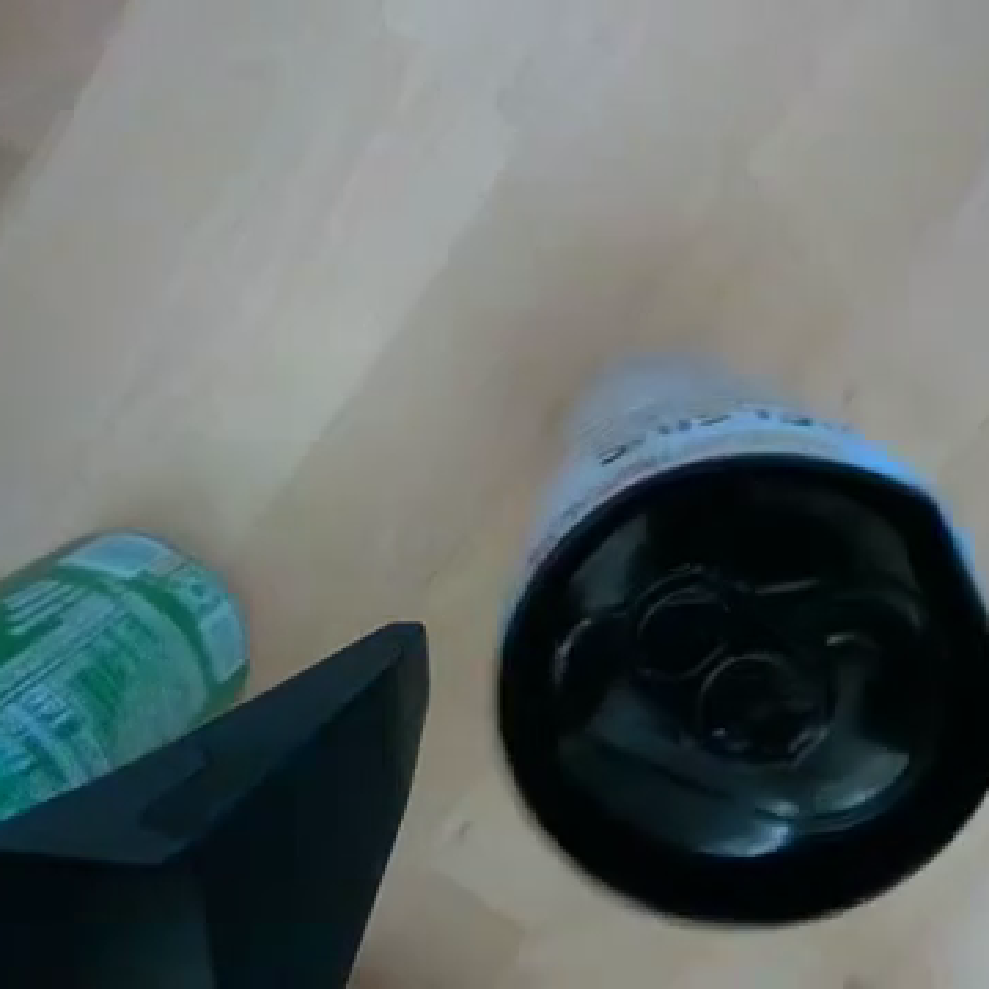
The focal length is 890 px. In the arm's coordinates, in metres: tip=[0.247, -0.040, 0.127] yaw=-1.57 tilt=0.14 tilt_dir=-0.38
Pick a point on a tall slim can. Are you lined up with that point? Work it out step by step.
Tall slim can: at (745, 660)
Spot straight below the gripper: (691, 658)
Error right in the picture ~ 0.005 m
Error up in the picture ~ 0.003 m
Picture right, in the arm's axes = (cos(yaw), sin(yaw)) = (cos(-1.57), sin(-1.57)) = (0.001, -1.000)
Picture up, in the arm's axes = (-sin(yaw), cos(yaw)) = (1.000, 0.001)
Move = error right * picture right + error up * picture up = 0.005 * (0.001, -1.000) + 0.003 * (1.000, 0.001) = (0.003, -0.005) m
Target = tip + move = (0.247, -0.040) + (0.003, -0.005) = (0.250, -0.045) m
Distance to move = sqrt(0.003**2 + (-0.005)**2) = 0.006 m
Lined up (within 0.02 m)? 0.006 < 0.02, so yes
